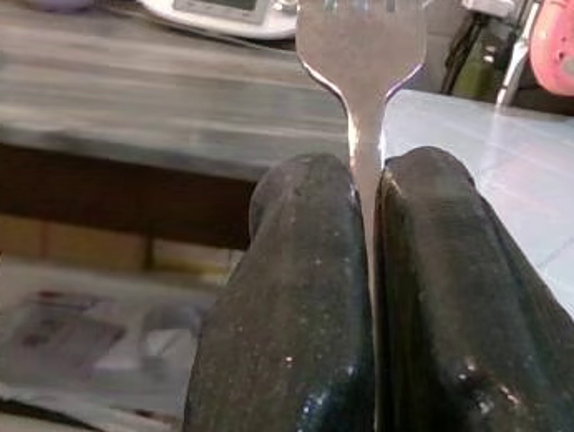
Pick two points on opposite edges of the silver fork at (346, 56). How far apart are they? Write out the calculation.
Actual size ≈ 2.2 cm
Endpoints: (299, 56), (423, 56)
Size in the image = 423 - 299 = 124 px
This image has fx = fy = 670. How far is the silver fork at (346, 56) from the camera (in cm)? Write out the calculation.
Depth = focal length · actual size / size in the image = 670 · 2.2 / 124 = 11.9 cm
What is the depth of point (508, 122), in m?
0.77
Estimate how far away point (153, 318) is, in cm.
99.2
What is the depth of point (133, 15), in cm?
91.2
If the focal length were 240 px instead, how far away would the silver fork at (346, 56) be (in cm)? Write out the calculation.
Depth = focal length · actual size / size in the image = 240 · 2.2 / 124 = 4.3 cm
